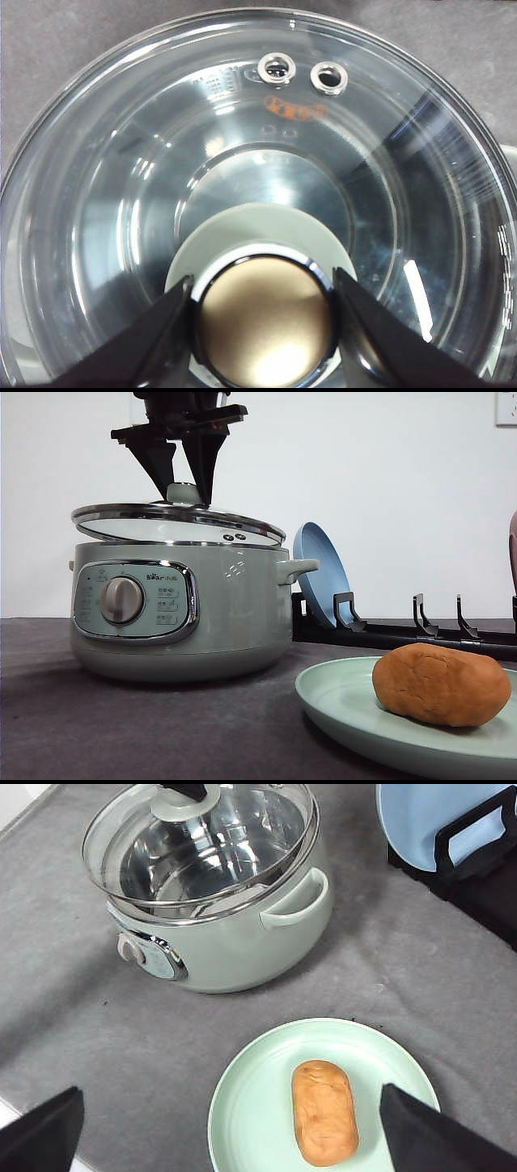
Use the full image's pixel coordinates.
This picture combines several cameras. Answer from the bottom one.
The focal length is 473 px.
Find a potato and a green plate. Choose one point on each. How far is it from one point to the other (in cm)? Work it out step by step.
Potato: pixel (325, 1110), depth ≈ 39.2 cm
Green plate: pixel (255, 1147), depth ≈ 43.1 cm
Gap across the image ≈ 7.1 cm
Depth gap = 43.1 − 39.2 = 3.9 cm
Straight-line distance = √(gap across the image² + depth gap²) = √(7.1² + 3.9²) = 8.1 cm
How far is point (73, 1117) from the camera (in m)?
0.117
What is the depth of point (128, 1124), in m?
0.484
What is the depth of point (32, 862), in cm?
80.5
